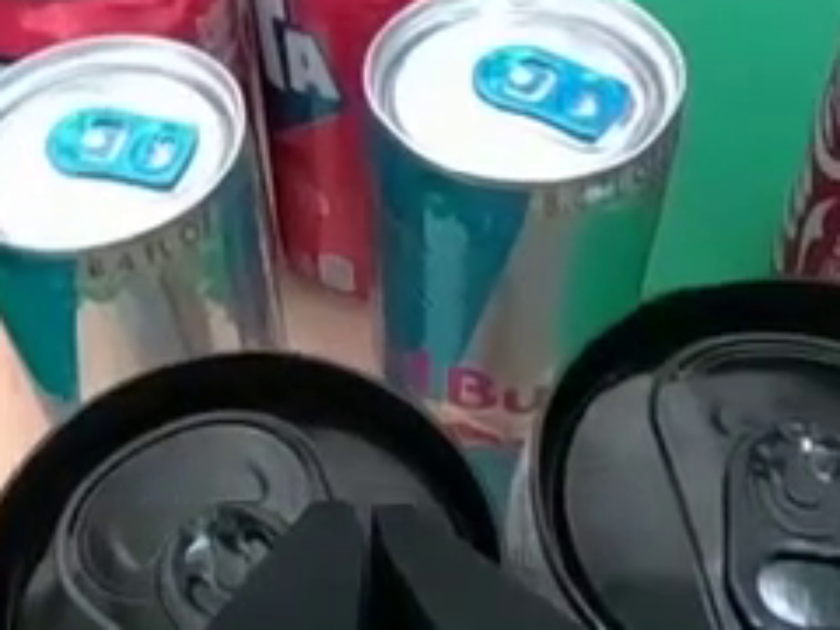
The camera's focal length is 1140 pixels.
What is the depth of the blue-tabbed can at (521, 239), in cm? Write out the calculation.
Actual size ≈ 4.6 cm
Edge pixels: (379, 239), (652, 239)
Size in pixels = 652 − 379 = 273 px
Distance from the camera = focal length × actual size / size in pixels = 1140 × 4.6 / 273 = 19.2 cm
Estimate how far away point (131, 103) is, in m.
0.196
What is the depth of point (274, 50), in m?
0.269
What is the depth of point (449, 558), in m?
0.091
